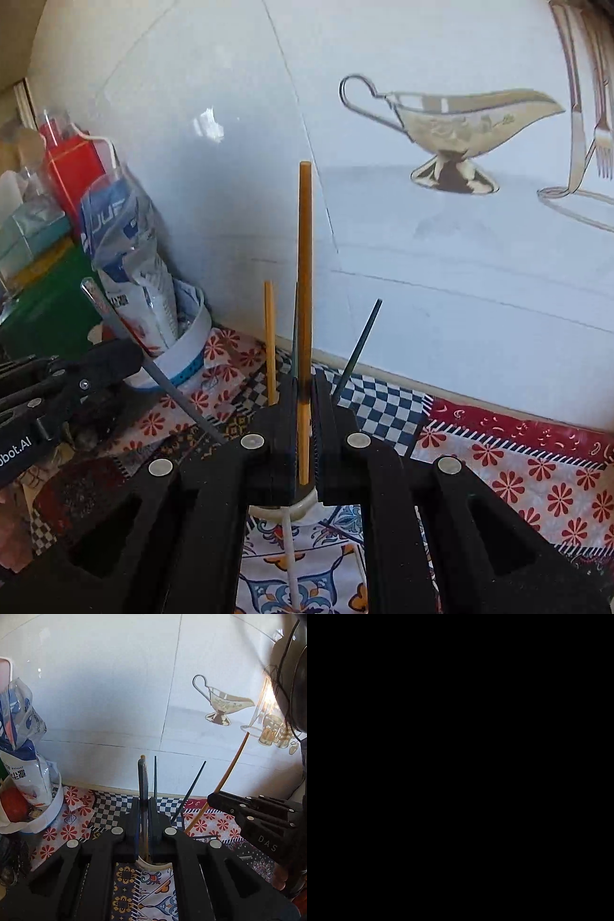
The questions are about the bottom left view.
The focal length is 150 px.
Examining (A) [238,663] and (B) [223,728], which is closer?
(A) [238,663]

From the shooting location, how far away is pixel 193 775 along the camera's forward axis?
32.7 centimetres

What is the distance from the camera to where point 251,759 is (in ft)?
0.963

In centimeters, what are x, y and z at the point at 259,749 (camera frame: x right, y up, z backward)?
(25.1, 4.1, -27.3)

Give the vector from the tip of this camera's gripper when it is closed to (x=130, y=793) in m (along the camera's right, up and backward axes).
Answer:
(-0.049, -0.032, -0.223)

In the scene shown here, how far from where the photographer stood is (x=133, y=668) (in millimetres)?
183

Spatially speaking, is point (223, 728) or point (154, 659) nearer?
point (154, 659)

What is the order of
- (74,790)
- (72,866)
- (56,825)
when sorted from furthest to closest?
1. (74,790)
2. (56,825)
3. (72,866)

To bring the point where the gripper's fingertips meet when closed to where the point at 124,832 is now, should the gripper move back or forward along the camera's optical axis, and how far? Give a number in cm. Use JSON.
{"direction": "back", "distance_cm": 5.6}

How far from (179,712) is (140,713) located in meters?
0.067

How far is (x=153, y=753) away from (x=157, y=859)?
0.776ft

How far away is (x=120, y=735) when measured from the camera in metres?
0.264

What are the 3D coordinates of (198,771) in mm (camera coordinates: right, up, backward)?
(103, -10, -321)

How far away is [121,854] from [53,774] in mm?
307

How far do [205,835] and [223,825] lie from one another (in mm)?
71

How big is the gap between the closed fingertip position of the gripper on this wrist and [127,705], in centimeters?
17.0

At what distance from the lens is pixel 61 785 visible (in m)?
0.271

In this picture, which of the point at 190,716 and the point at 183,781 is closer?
the point at 190,716

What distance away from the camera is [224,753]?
11.24 inches

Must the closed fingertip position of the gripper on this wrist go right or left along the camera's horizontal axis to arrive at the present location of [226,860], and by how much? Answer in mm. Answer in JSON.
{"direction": "right", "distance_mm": 45}

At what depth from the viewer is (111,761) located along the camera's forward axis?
0.997 ft

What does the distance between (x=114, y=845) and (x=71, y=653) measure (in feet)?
0.884

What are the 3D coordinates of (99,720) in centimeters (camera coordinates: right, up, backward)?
(-9.8, 8.6, -24.1)

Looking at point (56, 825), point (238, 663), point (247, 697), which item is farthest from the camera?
point (56, 825)

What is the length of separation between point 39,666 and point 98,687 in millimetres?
139

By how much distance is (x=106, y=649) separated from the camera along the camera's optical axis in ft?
0.520

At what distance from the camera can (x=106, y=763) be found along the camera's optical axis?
308 millimetres
